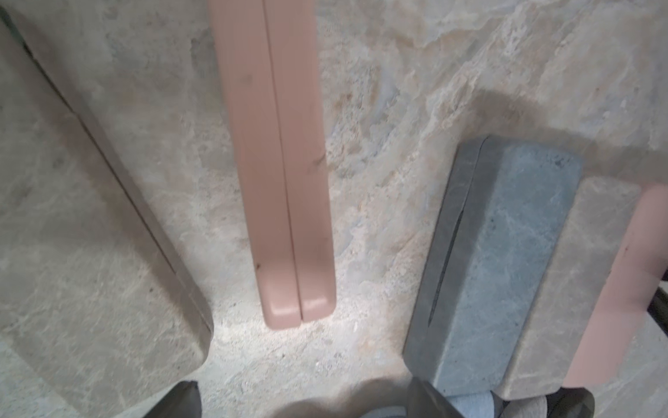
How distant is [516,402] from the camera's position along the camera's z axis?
0.822 ft

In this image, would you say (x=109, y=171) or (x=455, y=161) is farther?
(x=455, y=161)

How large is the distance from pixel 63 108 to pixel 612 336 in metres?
0.413

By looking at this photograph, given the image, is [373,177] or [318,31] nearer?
[318,31]

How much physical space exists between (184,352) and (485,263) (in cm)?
17.7

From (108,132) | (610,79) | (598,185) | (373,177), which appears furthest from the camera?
(610,79)

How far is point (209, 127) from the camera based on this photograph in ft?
0.468

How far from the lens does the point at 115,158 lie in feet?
0.409

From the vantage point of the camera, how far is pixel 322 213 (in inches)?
3.92

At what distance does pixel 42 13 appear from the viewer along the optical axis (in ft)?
0.364

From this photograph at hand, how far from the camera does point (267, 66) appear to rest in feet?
0.283

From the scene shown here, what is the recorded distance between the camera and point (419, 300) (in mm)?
215

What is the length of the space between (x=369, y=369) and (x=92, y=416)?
173 millimetres

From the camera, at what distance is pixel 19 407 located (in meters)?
0.137

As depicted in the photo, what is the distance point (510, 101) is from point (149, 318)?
239 mm

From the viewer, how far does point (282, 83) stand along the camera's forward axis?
3.47 inches

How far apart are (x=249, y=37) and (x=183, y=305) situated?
110mm

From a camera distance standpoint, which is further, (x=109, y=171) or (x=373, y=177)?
(x=373, y=177)

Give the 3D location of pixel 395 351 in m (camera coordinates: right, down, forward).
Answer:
(0.046, 0.103, 0.224)

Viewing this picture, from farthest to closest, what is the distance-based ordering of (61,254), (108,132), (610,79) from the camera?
1. (610,79)
2. (108,132)
3. (61,254)

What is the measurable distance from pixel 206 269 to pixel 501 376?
0.224m

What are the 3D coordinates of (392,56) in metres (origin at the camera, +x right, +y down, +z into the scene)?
(0.031, -0.078, 0.168)

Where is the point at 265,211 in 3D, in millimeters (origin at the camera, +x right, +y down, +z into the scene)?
(-23, 1, 93)
